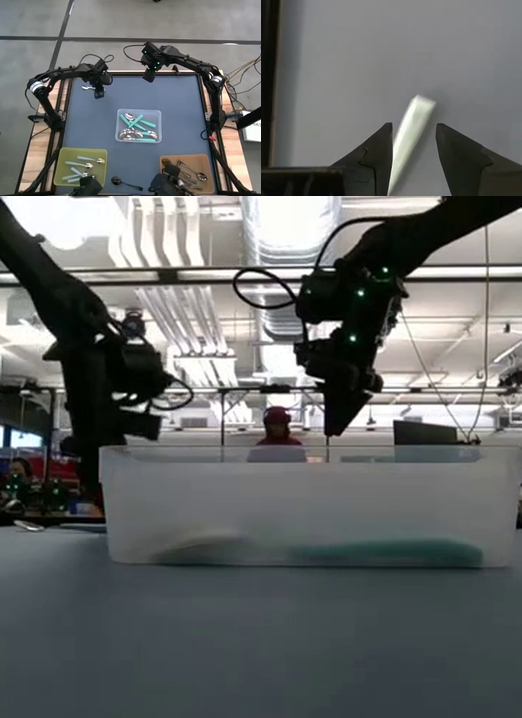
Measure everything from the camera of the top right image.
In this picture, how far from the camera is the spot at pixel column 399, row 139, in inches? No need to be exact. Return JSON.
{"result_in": 5}

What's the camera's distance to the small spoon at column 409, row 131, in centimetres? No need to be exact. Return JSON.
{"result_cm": 13}

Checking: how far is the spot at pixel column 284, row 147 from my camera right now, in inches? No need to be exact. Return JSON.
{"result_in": 6}

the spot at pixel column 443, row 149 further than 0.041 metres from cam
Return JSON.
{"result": true}

